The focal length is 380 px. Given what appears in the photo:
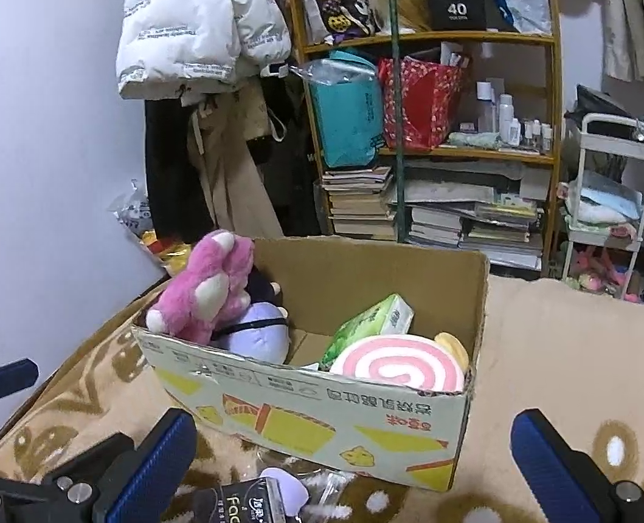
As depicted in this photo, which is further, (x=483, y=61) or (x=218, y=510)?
(x=483, y=61)

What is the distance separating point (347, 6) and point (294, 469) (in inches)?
41.31

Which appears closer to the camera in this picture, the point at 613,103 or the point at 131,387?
the point at 131,387

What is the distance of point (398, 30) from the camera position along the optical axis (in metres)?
0.81

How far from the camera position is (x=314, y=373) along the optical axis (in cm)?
18.6

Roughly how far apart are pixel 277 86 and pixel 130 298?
35.11 inches

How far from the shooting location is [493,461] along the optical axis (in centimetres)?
22.6

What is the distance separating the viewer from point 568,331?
32.2cm

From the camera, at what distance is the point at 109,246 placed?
44.67 inches

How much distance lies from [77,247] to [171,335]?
1.06 m

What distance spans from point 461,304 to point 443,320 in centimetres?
2.3

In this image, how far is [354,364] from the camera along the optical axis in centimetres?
21.1

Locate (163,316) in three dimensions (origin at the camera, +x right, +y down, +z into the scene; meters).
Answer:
(-0.107, 0.034, 0.236)

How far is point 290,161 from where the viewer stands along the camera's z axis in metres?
1.20

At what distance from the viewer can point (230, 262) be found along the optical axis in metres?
0.29

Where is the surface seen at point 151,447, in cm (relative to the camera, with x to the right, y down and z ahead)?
(-4.5, 4.6, 8.1)

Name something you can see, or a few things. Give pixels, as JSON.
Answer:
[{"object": "crinkly clear plastic wrapper", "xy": [322, 500]}]

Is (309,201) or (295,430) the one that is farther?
(309,201)
